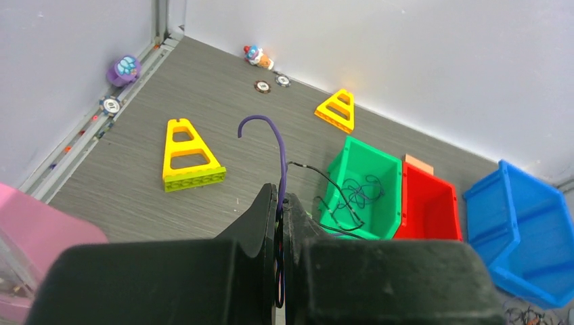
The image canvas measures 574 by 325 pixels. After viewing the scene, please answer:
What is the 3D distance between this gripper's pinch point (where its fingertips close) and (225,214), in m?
0.34

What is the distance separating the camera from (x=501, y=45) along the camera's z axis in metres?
0.60

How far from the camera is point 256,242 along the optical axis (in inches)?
3.19

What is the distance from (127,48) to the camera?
0.59 metres

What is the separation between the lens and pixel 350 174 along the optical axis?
59.7 centimetres

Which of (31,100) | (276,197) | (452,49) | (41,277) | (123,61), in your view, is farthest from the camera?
(452,49)

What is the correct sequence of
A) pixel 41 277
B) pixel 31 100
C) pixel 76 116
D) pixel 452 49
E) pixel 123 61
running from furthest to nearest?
pixel 452 49, pixel 123 61, pixel 76 116, pixel 31 100, pixel 41 277

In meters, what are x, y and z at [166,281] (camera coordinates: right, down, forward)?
(-0.013, 0.013, 0.031)

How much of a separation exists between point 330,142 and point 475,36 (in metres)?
0.36

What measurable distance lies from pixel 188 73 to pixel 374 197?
46.1 centimetres

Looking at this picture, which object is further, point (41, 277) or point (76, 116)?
point (76, 116)

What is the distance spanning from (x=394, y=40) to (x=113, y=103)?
1.895 ft

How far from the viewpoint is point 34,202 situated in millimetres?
239

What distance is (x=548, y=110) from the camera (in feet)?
2.27

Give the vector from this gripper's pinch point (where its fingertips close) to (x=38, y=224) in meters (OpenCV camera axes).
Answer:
(-0.209, 0.034, 0.097)

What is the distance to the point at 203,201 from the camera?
469 mm

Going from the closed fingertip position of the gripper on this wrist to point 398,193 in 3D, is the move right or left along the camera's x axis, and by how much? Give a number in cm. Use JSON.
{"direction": "right", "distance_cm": 19.6}

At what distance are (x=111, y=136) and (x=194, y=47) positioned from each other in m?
0.30

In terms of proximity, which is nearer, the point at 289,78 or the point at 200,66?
the point at 200,66

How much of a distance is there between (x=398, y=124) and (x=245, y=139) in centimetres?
41.8

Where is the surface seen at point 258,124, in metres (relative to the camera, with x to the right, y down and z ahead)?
(-0.059, -0.080, 0.600)

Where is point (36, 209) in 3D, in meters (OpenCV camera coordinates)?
(-0.209, 0.039, 0.241)

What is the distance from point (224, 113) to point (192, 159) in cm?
13.1

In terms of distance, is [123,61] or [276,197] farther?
[123,61]

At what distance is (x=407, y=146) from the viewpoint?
718 millimetres

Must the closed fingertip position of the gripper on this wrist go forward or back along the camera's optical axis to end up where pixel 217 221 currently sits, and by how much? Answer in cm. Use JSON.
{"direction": "forward", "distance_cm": 30.9}

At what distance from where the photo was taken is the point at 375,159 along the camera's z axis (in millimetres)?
559
